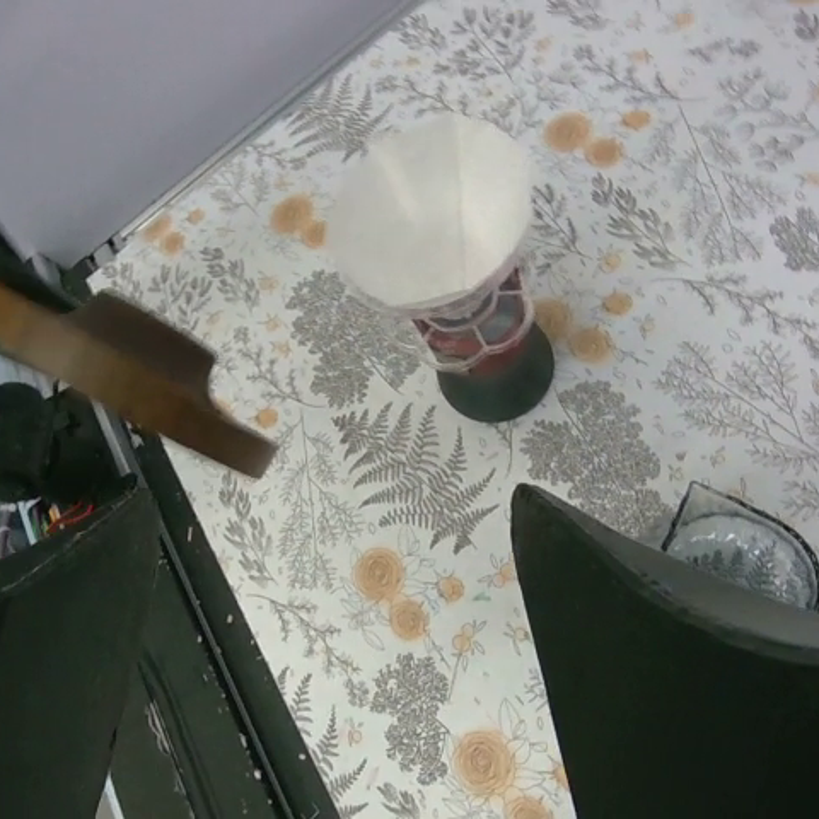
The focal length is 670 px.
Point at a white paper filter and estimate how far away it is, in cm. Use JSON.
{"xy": [429, 220], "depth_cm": 33.5}
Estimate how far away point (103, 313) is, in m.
0.18
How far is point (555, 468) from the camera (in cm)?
49.1
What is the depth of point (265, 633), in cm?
53.2
